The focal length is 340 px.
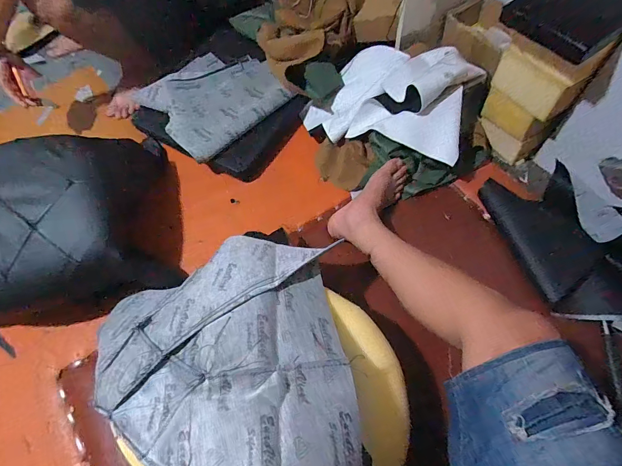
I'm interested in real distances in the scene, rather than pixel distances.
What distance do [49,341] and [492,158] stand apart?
1.131 metres

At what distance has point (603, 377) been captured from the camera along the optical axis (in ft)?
2.170

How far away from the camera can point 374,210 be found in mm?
774

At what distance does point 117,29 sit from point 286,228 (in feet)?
2.615

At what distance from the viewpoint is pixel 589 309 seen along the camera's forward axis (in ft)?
2.329

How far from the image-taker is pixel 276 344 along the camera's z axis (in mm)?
477

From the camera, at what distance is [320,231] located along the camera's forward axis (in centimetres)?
83.2

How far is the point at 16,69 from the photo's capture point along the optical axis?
2.741ft

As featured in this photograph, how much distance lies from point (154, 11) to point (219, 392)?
108.0 centimetres

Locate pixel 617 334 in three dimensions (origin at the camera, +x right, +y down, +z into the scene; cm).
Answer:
(56.6, 18.8, 64.5)

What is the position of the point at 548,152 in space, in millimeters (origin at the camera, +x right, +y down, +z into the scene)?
(539, -182, 797)

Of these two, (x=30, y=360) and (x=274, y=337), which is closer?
(x=274, y=337)

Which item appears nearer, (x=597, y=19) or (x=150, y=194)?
(x=597, y=19)

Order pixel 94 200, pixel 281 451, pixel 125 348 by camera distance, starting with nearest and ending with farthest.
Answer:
pixel 281 451 → pixel 125 348 → pixel 94 200

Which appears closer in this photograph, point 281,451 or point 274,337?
point 281,451

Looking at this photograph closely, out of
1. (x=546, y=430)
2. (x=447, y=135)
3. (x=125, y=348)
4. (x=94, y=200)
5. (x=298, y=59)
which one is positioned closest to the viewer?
(x=546, y=430)

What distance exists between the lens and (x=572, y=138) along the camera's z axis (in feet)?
2.468

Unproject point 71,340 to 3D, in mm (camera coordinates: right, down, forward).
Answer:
(-544, 244, 765)

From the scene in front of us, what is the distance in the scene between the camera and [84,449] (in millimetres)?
662

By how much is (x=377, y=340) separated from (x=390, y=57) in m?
0.671

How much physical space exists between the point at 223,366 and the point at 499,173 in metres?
0.785

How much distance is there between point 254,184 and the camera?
0.915 meters

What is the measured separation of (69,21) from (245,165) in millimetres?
510
